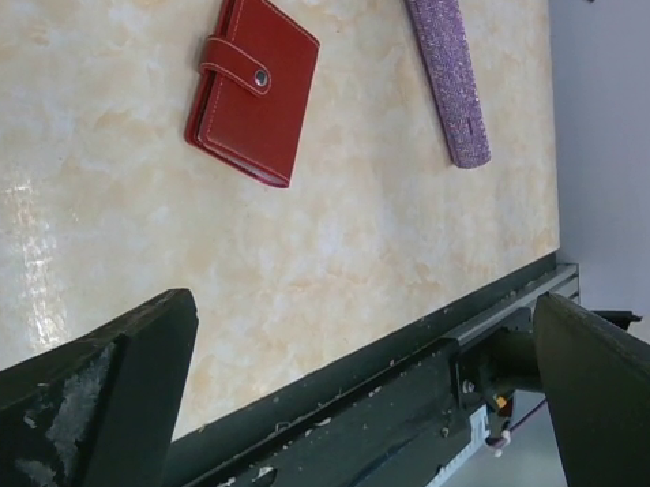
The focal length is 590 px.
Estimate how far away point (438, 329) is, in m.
0.60
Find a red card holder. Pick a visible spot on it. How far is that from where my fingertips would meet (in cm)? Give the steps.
Where the fingertips would meet: at (359, 309), depth ≈ 14.9 cm
Red card holder: at (259, 51), depth ≈ 35.8 cm
Forward = object depth - fingertip depth = 35.8 - 14.9 = 20.9 cm
Right of the fingertips ≈ -6.1 cm
Down from the fingertips ≈ -12.9 cm
Straight-line distance = √(forward² + right² + down²) = √(20.9² + (-6.1)² + (-12.9)²) = 25.3 cm
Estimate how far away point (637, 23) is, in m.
0.80
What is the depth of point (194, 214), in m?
0.34
